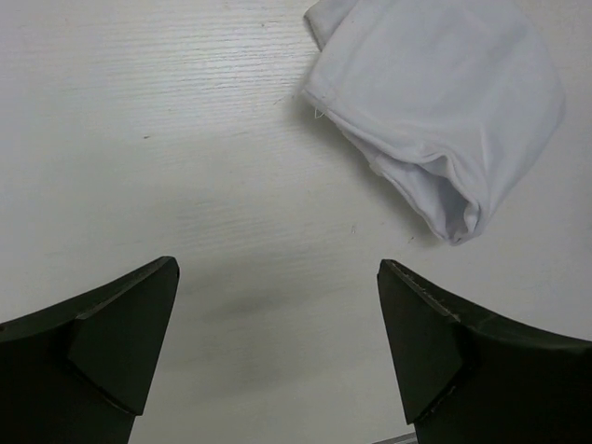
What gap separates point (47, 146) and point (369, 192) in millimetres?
234

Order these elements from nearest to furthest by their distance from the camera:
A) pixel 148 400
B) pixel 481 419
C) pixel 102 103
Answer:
pixel 481 419 → pixel 102 103 → pixel 148 400

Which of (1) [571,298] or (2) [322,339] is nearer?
(2) [322,339]

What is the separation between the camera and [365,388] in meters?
0.320

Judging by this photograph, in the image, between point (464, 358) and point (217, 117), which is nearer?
point (464, 358)

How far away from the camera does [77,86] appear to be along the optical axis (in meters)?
0.241

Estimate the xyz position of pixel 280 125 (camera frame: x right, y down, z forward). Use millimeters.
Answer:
(-12, -72, 272)

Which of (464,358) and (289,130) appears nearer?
(464,358)

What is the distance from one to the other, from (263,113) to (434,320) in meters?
0.214

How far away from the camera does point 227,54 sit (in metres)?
0.258

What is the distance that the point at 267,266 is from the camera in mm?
286

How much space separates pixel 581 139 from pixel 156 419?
433 millimetres

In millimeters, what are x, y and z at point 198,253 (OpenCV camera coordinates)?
(-74, 24, 274)

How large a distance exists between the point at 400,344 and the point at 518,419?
58 mm

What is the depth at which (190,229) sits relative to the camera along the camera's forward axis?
27.0cm

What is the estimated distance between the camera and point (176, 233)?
0.880ft

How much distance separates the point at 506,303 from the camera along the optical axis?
1.107 ft

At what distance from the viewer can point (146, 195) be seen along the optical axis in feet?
0.853

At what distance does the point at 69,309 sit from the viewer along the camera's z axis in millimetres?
90

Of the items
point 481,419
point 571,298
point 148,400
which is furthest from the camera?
point 571,298

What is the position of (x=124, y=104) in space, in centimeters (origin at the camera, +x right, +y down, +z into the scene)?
(-11.8, -8.1, 24.8)

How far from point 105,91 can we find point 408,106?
0.211m
